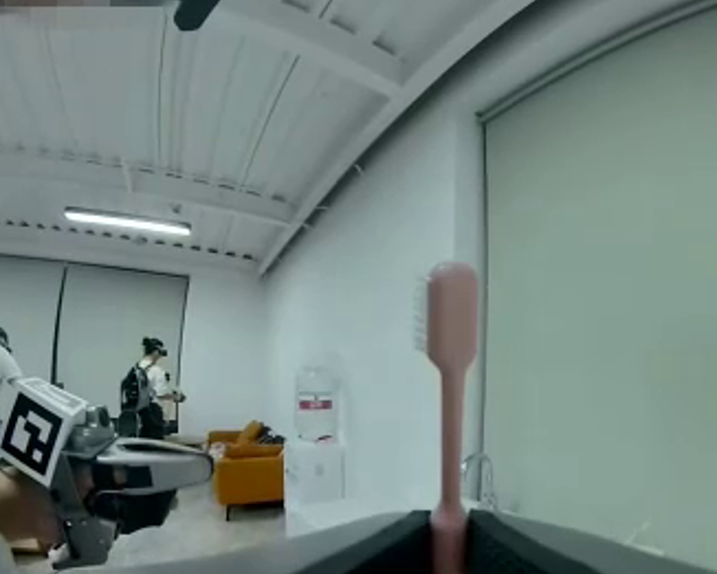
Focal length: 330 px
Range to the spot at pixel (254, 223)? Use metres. About 3.65 m.
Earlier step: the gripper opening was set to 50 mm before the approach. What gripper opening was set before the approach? 50 mm
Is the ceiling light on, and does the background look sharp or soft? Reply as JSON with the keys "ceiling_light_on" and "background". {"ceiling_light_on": true, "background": "soft"}
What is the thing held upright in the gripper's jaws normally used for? Brushing teeth
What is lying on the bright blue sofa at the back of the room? The sofa is orange-yellow, not blue; a dark item and some cushions are on it.
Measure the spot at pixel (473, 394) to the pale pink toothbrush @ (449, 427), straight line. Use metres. That's roughly 1.22 m.
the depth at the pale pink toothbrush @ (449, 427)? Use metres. Looks like 0.09 m.
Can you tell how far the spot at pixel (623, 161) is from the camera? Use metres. The camera is 0.86 m from the spot at pixel (623, 161).
